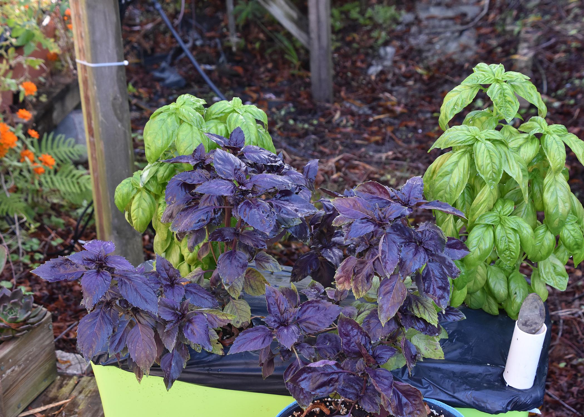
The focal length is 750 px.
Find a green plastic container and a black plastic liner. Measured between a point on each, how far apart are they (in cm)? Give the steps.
Green plastic container: pixel (193, 397), depth ≈ 118.3 cm
Black plastic liner: pixel (429, 375), depth ≈ 115.0 cm
Difference in the image plane ≈ 36.8 cm
Depth difference = 118.3 - 115.0 = 3.3 cm
Straight-line distance = sqrt(difference in the image plane^2 + depth difference^2) = sqrt(36.8^2 + 3.3^2) = 36.9 cm
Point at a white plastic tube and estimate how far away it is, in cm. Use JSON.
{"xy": [523, 358], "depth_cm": 109.5}
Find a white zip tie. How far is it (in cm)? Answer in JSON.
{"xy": [102, 64], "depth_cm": 138.3}
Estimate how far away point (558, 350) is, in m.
1.614
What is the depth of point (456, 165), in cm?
111.0
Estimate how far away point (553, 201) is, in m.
1.119
